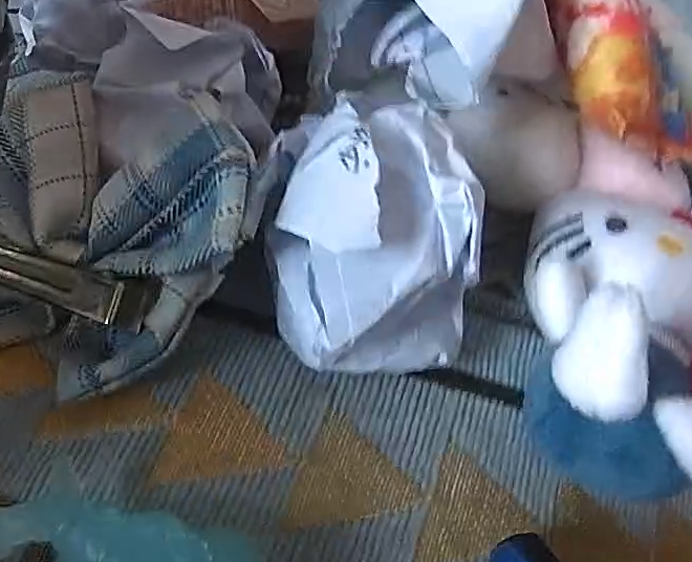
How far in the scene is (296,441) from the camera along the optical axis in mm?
133

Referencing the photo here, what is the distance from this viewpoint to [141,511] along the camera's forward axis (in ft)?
0.39

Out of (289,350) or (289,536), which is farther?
(289,350)

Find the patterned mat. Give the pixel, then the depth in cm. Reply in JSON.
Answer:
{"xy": [309, 472], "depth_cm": 12.9}

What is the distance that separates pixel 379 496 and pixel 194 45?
10.3cm

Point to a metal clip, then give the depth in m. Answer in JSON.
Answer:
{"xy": [100, 198], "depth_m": 0.122}

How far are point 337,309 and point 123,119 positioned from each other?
0.193 ft

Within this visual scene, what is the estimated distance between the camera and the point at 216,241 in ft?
0.40

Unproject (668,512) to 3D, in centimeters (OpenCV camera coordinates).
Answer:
(7.6, 5.0, 13.0)

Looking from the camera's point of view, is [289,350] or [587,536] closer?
[587,536]

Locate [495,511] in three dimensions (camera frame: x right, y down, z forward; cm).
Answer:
(3.2, 4.6, 12.7)

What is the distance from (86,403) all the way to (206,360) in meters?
0.03

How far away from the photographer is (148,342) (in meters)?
0.13

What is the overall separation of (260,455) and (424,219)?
5.8 cm

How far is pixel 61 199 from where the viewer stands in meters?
0.12

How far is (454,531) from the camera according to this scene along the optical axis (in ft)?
0.41

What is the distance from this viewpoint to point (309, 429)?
13.5 cm

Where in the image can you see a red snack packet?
[603,30]

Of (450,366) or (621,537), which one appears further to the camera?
(450,366)

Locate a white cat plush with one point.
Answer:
[645,303]

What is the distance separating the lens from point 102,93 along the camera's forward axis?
0.417 ft
